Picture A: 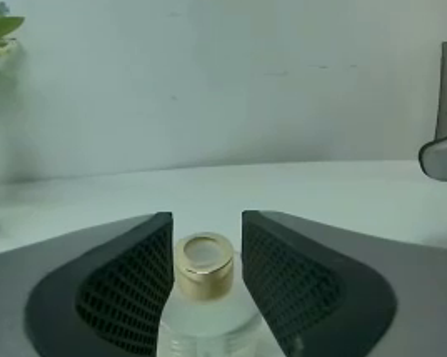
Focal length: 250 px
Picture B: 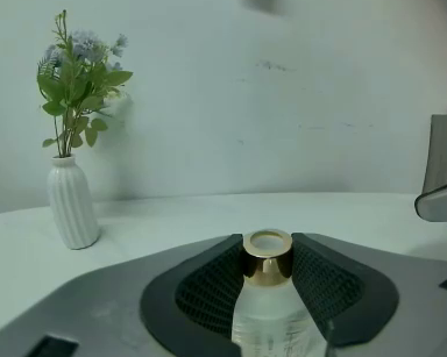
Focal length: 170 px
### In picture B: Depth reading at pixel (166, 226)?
0.294 metres

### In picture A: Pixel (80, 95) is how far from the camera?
0.337 metres

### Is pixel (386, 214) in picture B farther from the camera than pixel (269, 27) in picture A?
Nope

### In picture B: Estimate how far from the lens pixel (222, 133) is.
0.381 metres

